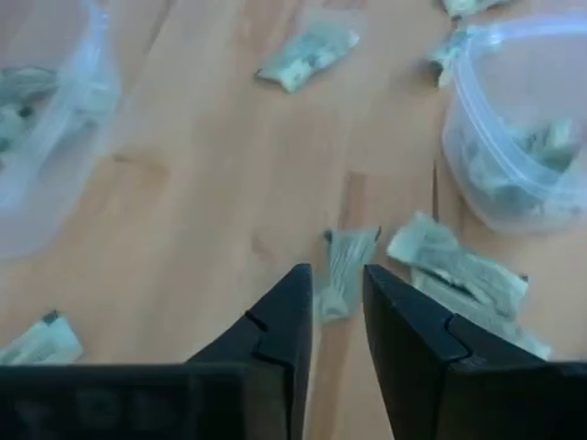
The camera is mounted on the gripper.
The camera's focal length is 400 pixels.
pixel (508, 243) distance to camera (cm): 18
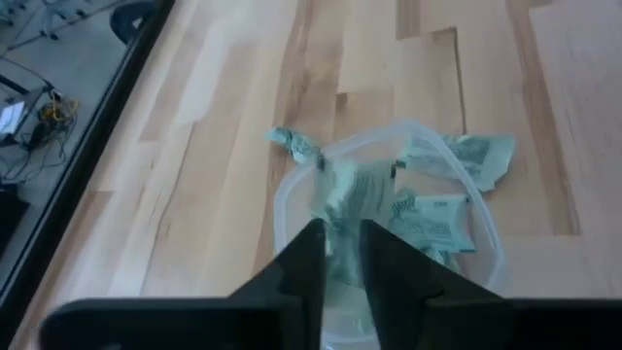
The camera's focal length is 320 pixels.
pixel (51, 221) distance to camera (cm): 30
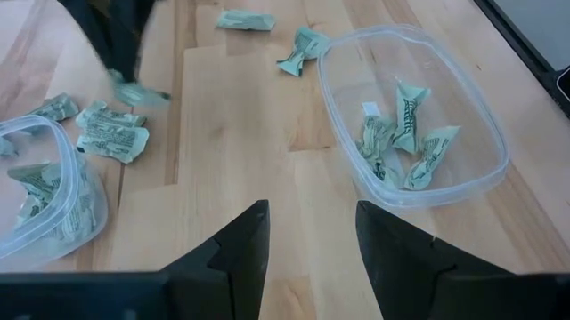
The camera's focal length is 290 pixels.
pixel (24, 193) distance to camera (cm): 22
